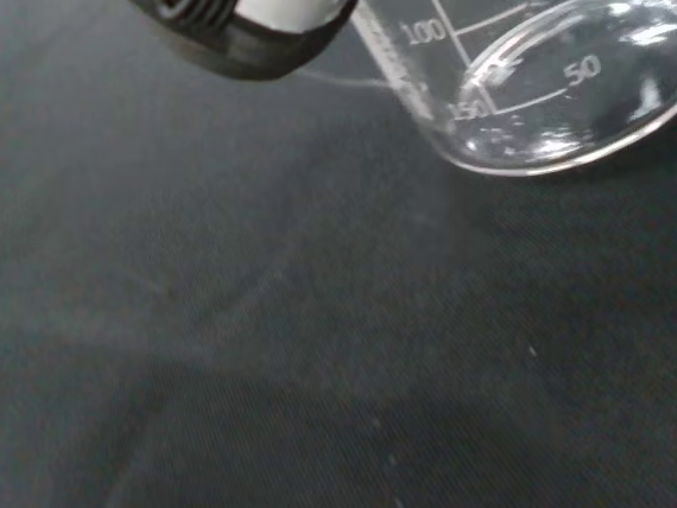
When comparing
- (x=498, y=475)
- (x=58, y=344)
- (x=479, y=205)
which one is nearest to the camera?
(x=498, y=475)

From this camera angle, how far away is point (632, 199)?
137 mm

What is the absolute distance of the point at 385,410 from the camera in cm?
13.5

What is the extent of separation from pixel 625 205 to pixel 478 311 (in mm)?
34

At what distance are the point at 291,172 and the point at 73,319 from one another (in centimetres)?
7.5

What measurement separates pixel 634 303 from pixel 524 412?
0.026m

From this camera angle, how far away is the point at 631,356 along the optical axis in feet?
0.388

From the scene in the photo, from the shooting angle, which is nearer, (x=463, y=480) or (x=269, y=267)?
(x=463, y=480)

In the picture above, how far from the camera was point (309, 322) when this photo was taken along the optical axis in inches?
6.25

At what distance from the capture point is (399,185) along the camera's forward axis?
0.173 m

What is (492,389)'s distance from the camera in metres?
0.127

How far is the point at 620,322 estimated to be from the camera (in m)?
0.123

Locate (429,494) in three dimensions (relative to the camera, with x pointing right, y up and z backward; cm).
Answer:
(1.5, -4.0, -12.1)

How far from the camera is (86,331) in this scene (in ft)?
0.657

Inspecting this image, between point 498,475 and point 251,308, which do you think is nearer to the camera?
point 498,475

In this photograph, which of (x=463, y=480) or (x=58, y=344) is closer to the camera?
(x=463, y=480)

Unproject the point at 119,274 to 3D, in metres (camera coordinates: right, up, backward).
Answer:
(-0.063, -0.006, -0.210)

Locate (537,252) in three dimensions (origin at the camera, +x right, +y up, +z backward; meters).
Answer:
(0.038, 0.000, -0.141)

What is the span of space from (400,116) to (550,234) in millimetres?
63

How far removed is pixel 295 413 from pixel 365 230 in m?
0.047

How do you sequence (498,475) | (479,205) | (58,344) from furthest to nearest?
1. (58,344)
2. (479,205)
3. (498,475)

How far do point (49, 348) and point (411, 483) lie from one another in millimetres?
124

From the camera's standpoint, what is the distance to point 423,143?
17.8cm
